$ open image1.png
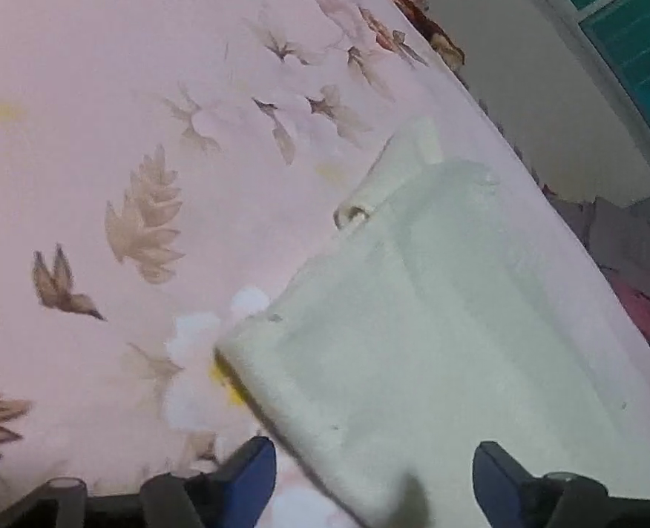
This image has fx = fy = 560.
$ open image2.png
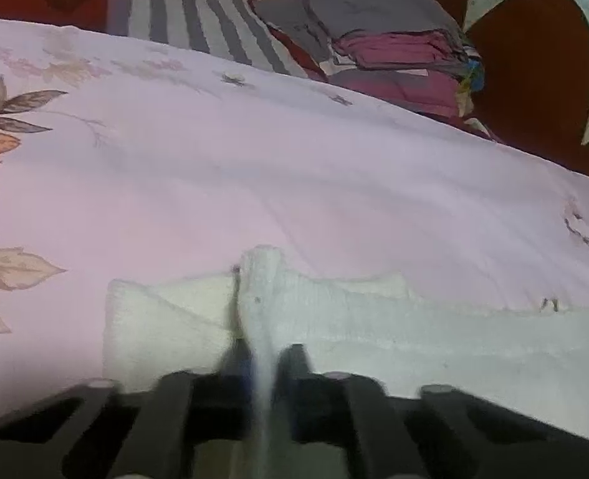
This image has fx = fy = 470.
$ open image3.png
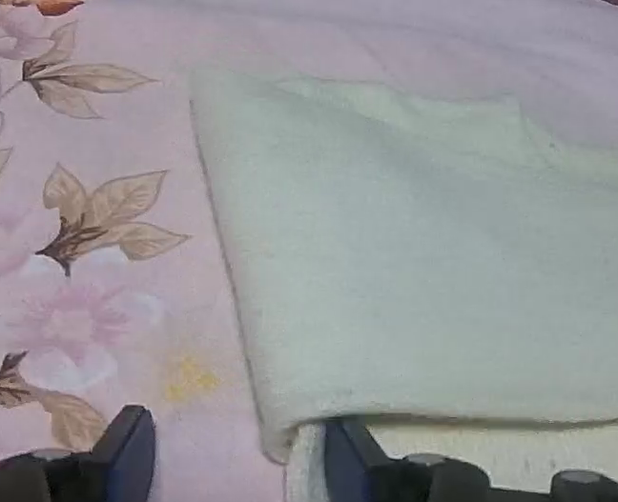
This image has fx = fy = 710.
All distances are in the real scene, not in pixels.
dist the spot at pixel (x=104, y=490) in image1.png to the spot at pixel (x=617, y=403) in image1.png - 396 mm
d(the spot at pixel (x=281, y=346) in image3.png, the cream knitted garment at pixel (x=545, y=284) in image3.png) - 94 mm
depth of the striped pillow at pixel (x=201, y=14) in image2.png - 1205 mm
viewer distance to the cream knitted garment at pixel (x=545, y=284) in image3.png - 216 mm
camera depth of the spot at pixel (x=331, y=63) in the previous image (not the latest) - 1198 mm
